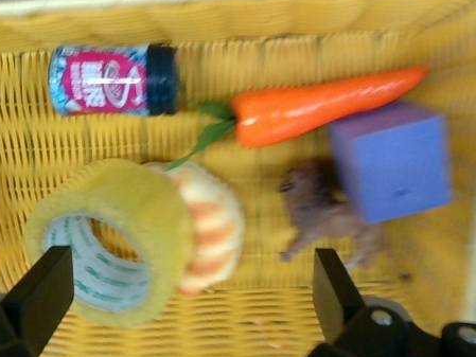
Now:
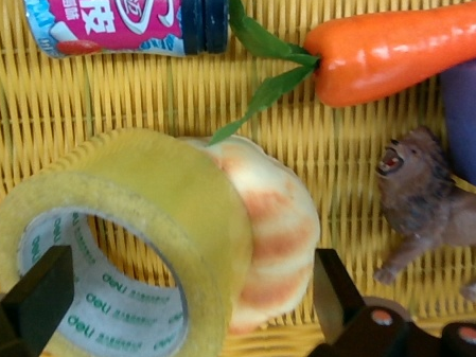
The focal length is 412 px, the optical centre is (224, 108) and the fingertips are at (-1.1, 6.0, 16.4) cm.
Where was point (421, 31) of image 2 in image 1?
[303, 101]
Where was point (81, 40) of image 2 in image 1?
[83, 110]
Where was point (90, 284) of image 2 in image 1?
[88, 260]
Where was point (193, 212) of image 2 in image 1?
[152, 217]
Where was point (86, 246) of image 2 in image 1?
[85, 235]
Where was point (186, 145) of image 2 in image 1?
[150, 172]
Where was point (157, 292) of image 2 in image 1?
[133, 266]
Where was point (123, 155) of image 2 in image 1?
[109, 181]
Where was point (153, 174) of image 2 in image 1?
[128, 193]
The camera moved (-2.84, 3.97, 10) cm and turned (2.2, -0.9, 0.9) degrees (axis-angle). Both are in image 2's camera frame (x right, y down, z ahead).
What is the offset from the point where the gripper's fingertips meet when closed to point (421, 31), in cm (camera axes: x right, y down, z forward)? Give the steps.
In image 1: (303, 101)
Lens distortion: small
Without the rotation = (303, 101) rotated by (-2.2, 0.9, -0.9) degrees = (310, 116)
Disparity in x = 310 - 421 = -111 px
Pixels from centre = 310 - 224 = 86 px
Depth = (focal length * move right - pixels from centre * move ahead) / disparity = (412 * (-2.84) - 86 * 10) / (-111) = (-1170.08 - 860) / (-111) = -2030.08 / (-111) = 18.3 cm
Right of the camera = (x - centre x) * depth / focal length = (421 - 224) * 18.3 / 412 = 8.8 cm
Down from the camera = (y - centre y) * depth / focal length = (31 - 108) * 18.3 / 412 = -3.4 cm
From the fingertips = (right, down, depth) - fingertips = (8.8, -3.4, 18.3) - (-1.1, 6.0, 16.4) = (9.9, -9.4, 1.9) cm
Between the fingers? no
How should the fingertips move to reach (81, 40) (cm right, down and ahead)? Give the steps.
In image 1: (83, 110)
Lens distortion: small
Without the rotation = (83, 110) rotated by (-2.2, 0.9, -0.9) degrees = (90, 128)
Disparity in y = 128 - 40 = 88 px
Pixels from centre = 128 - 108 = 20 px
Depth = (focal length * move down - pixels from centre * move ahead) / disparity = (412 * 3.97 - 20 * 10) / 88 = (1635.64 - 200) / 88 = 1435.64 / 88 = 16.3 cm
Right of the camera = (x - centre x) * depth / focal length = (81 - 224) * 16.3 / 412 = -5.7 cm
Down from the camera = (y - centre y) * depth / focal length = (40 - 108) * 16.3 / 412 = -2.7 cm
From the fingertips = (right, down, depth) - fingertips = (-5.7, -2.7, 16.3) - (-1.1, 6.0, 16.4) = (-4.6, -8.7, -0.1) cm
Between the fingers? no
